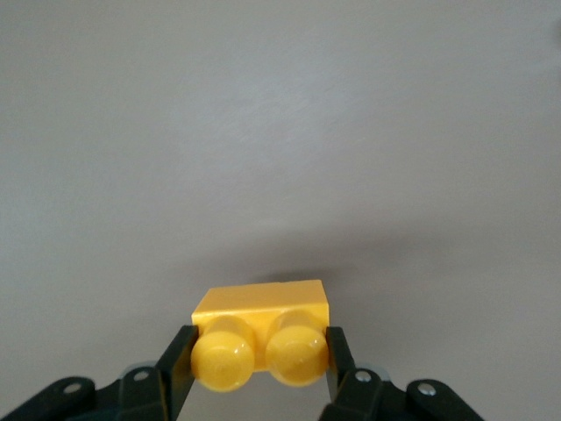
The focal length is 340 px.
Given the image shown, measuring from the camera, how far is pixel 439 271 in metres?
0.264

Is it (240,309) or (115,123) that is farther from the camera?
(115,123)

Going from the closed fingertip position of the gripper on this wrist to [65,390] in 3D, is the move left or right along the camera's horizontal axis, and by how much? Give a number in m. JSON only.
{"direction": "left", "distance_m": 0.056}

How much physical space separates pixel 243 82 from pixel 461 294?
0.773 ft

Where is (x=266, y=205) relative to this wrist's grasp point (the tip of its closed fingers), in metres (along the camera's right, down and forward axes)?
(-0.002, -0.069, 0.098)

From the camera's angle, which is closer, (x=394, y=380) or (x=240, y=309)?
(x=240, y=309)

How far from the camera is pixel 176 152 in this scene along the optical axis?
26.0 cm

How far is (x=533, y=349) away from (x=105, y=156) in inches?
14.59

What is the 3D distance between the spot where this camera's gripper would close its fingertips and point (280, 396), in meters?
0.144

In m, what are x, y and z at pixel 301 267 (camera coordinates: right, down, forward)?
(0.015, 0.042, 0.267)

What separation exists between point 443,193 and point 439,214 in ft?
0.054

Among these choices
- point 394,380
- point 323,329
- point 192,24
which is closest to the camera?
point 323,329

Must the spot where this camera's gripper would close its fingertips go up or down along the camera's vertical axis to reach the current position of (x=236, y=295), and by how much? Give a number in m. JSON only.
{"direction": "up", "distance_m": 0.020}

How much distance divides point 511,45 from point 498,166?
0.289 feet

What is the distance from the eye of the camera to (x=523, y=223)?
259mm

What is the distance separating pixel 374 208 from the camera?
0.855 ft

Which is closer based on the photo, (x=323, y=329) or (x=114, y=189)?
(x=323, y=329)

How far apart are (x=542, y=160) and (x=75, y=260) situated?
37.1cm

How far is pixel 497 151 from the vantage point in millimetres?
255

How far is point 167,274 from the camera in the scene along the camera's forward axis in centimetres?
27.0

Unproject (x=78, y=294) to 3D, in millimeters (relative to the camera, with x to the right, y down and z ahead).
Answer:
(-166, 65, 273)

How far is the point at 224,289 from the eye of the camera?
0.187 m

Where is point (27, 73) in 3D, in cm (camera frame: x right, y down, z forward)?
(-19.5, -10.8, 25.7)

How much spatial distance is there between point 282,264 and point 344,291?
5.4 centimetres

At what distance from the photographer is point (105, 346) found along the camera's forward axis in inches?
10.91

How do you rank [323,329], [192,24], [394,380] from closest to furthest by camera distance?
[323,329], [192,24], [394,380]

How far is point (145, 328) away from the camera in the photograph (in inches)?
10.81
